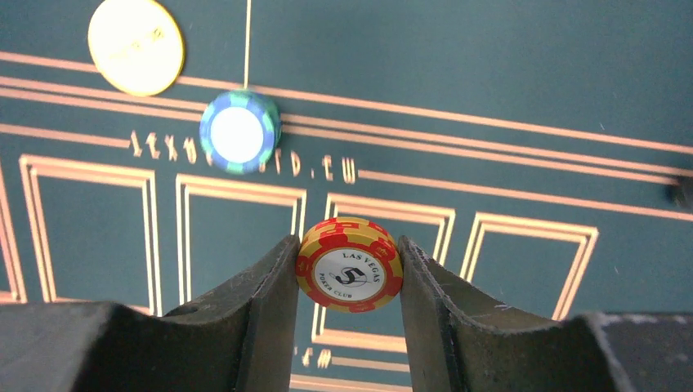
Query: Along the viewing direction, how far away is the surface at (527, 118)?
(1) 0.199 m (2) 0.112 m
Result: 1
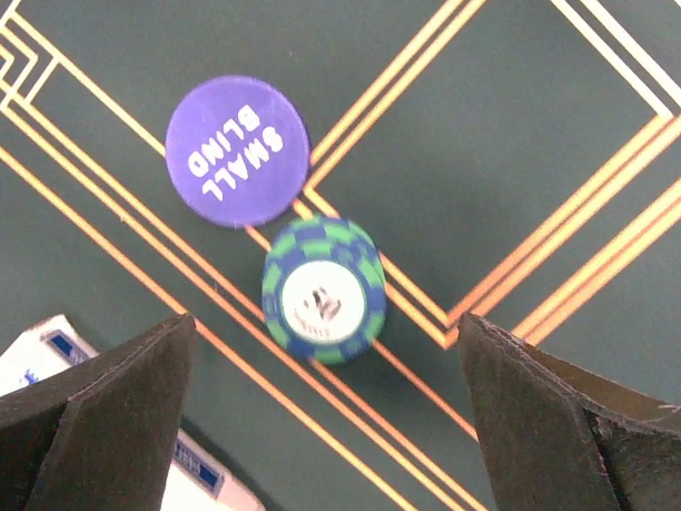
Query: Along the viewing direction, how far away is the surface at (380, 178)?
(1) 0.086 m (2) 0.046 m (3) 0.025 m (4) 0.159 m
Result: 4
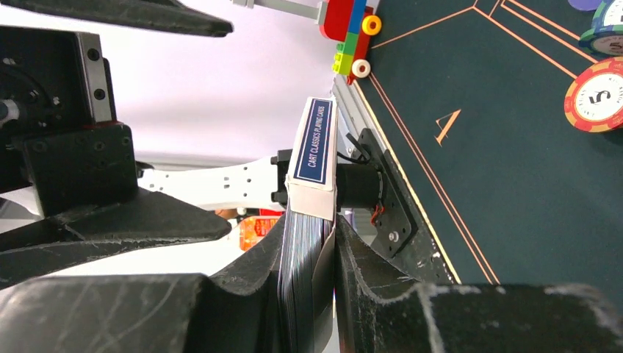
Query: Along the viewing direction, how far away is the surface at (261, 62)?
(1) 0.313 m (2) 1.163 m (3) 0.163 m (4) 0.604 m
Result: 4
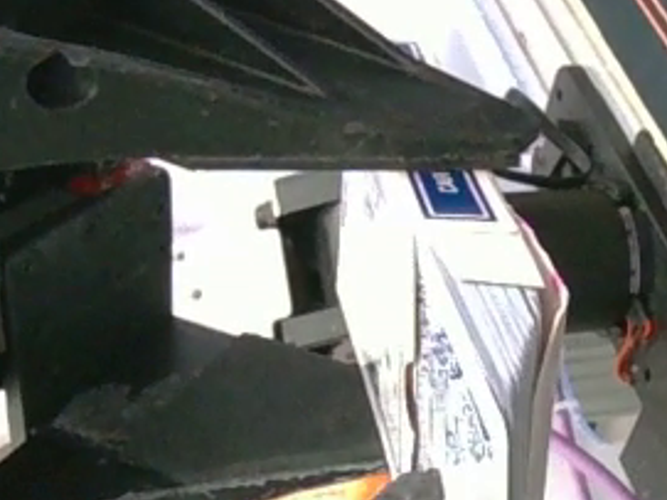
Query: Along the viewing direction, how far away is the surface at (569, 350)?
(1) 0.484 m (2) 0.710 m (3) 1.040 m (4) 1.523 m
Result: 1
